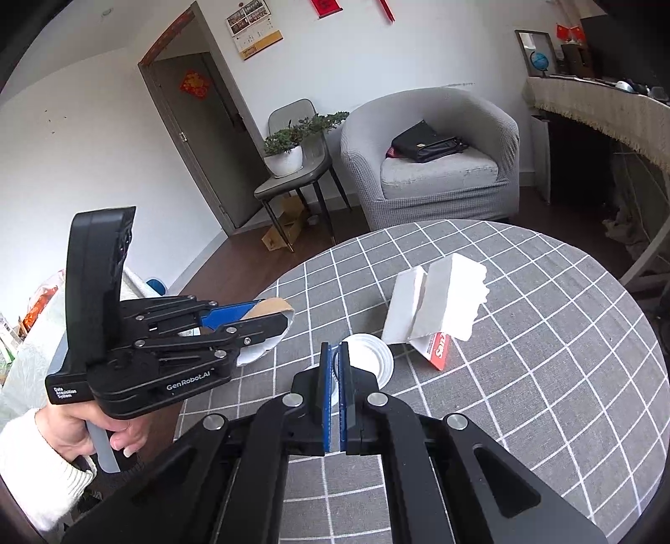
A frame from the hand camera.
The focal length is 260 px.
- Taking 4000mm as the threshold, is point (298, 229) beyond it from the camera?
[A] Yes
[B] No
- B
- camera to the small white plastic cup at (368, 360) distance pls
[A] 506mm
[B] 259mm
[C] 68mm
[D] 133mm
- D
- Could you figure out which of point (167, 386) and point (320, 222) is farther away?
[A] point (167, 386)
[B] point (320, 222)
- B
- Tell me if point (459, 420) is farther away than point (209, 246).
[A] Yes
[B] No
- B
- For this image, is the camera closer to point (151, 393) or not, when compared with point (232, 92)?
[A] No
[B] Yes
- B
